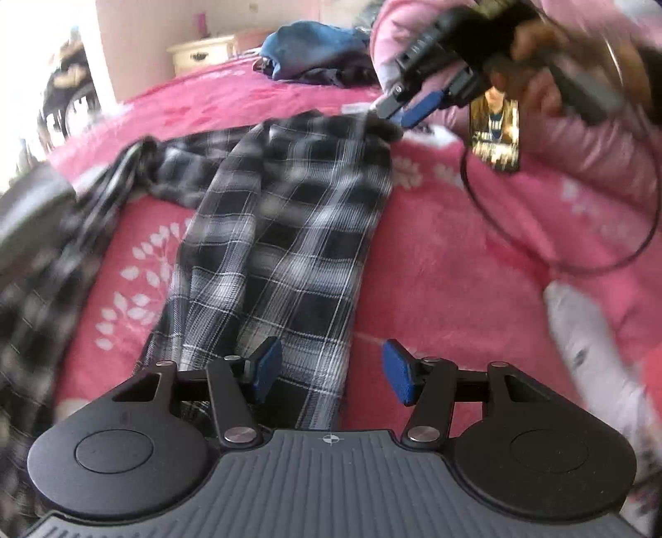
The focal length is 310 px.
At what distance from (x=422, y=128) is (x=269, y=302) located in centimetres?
36.2

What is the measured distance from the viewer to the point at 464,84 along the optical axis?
0.245m

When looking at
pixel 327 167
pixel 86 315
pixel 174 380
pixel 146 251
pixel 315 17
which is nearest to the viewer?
pixel 174 380

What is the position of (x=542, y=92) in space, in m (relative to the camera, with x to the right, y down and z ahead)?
(0.171, -0.146, 0.177)

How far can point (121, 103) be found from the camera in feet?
2.165

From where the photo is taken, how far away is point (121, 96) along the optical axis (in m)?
1.230

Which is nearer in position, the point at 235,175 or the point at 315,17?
the point at 235,175

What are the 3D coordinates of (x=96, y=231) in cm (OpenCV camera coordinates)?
(-25.2, -4.3, 25.7)

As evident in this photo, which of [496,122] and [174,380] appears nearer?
[174,380]

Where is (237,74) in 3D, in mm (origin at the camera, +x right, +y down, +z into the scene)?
(-270, -561, 716)

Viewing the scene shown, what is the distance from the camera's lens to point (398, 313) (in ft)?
0.710

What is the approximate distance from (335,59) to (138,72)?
1446 mm

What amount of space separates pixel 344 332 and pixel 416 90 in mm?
220

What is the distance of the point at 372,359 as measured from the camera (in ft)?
0.636

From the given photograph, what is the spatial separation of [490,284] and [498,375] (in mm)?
168

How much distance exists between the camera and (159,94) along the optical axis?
659 millimetres

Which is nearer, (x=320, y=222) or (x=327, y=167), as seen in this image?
(x=320, y=222)

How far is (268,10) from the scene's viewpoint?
1.241 metres

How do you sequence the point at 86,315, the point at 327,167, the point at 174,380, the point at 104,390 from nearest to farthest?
1. the point at 174,380
2. the point at 104,390
3. the point at 86,315
4. the point at 327,167

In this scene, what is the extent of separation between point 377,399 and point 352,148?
0.246 meters

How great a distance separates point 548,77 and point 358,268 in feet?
0.746

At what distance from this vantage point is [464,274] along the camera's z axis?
23.9 centimetres

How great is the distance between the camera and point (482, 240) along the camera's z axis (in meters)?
0.264
